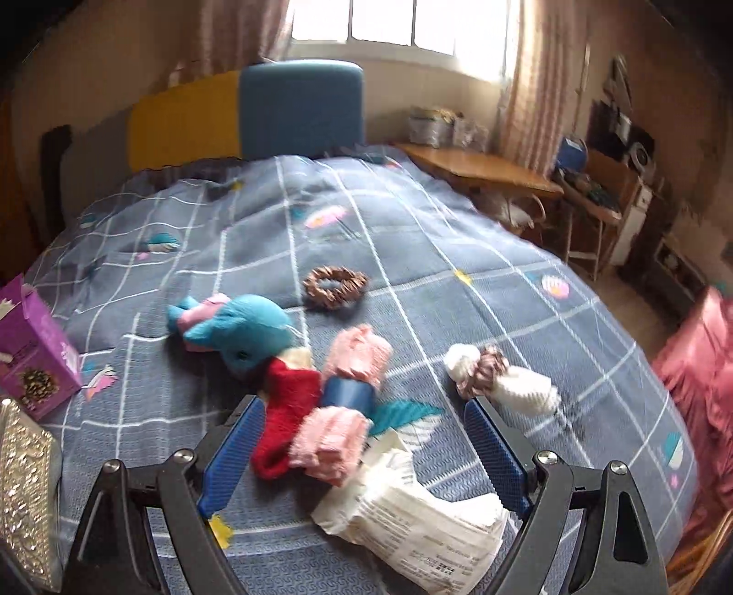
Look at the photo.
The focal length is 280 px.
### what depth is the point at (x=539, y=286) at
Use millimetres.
I'd estimate 360 mm.

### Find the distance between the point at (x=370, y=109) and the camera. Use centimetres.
Looks like 91 cm.

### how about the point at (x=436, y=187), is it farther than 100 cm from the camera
No

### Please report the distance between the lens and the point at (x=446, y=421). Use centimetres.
22 cm, roughly.

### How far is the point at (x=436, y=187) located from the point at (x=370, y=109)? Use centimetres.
Looks like 55 cm.

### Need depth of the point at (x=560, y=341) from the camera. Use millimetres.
286 mm.

